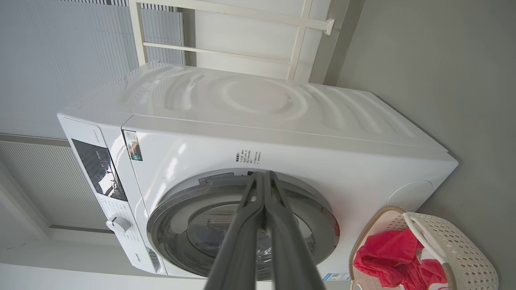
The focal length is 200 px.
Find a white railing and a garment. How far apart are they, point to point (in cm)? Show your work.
White railing: at (301, 20), depth ≈ 97.8 cm
Garment: at (385, 260), depth ≈ 42.0 cm
Difference across the image ≈ 87.4 cm
Depth difference = 97.8 - 42.0 = 55.8 cm
Distance = √(difference across the image² + depth difference²) = √(87.4² + 55.8²) = 103.7 cm
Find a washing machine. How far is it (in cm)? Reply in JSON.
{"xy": [182, 128], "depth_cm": 38.3}
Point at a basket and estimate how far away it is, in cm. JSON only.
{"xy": [468, 268], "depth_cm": 29.8}
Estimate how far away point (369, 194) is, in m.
0.450
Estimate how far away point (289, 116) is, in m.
0.473
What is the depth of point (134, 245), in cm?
58.1
